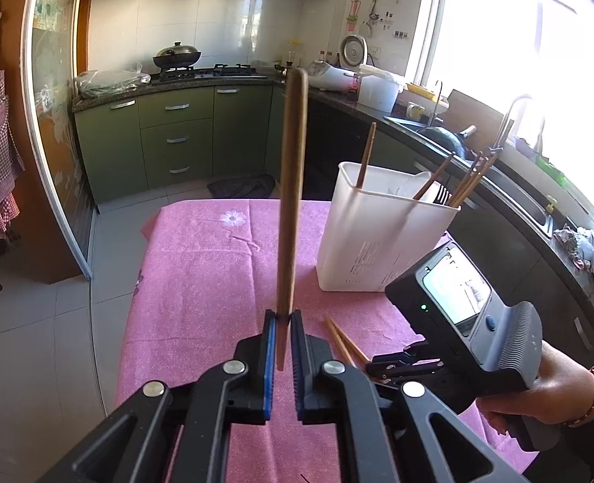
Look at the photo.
- Are the camera and pixel (171, 112) less than 120 inches apart? Write 1 for yes and 0 for no.
= 1
- How far is pixel (195, 190) located from pixel (171, 112) (inches)? Digits only.
= 24.5
- closest to cam between pixel (181, 417) and pixel (195, 190)?
= pixel (181, 417)
- Is pixel (402, 397) or is pixel (204, 48) the farther one from the camera?
= pixel (204, 48)
